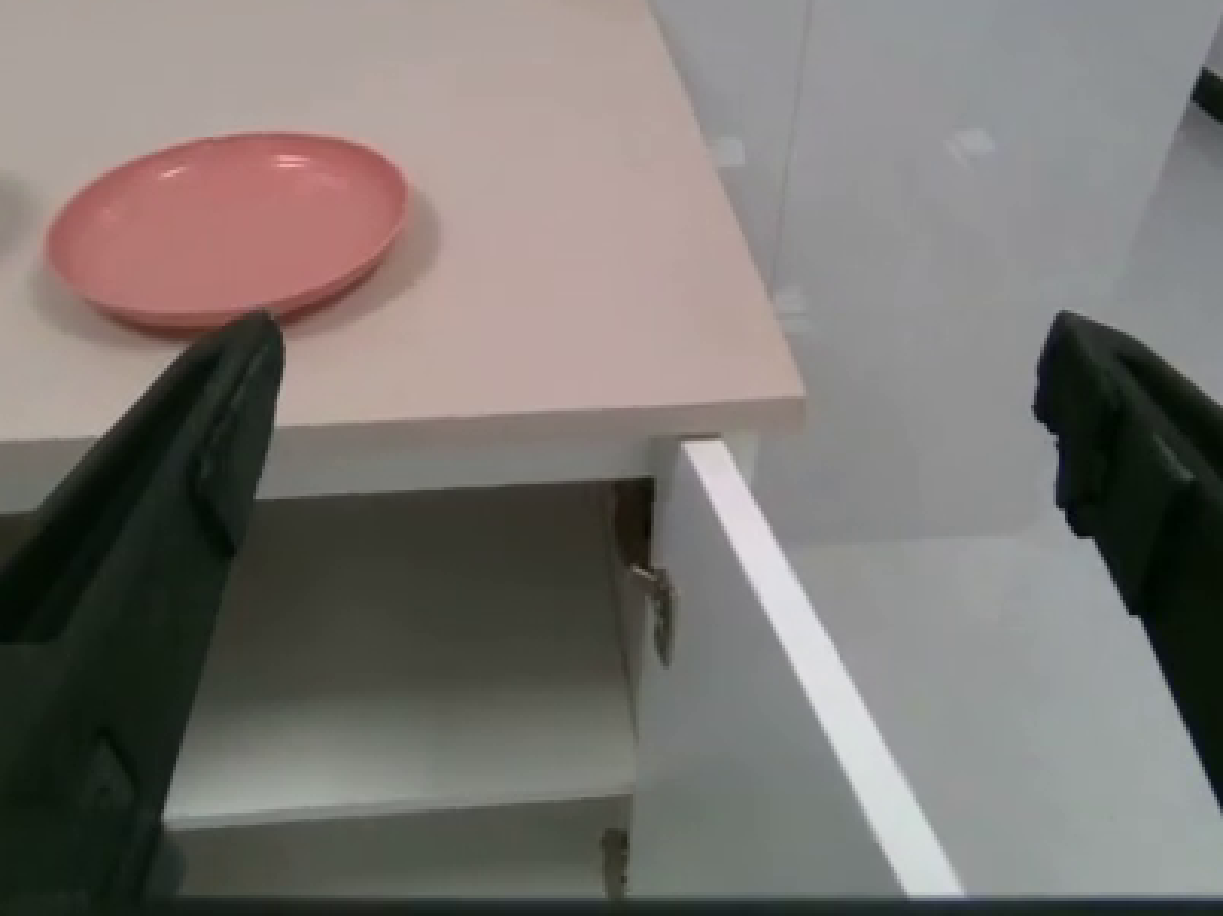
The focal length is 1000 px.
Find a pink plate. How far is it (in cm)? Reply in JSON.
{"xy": [232, 226], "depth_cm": 49.9}
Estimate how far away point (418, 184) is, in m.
0.52
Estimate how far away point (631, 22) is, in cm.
69.5
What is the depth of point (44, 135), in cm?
57.4
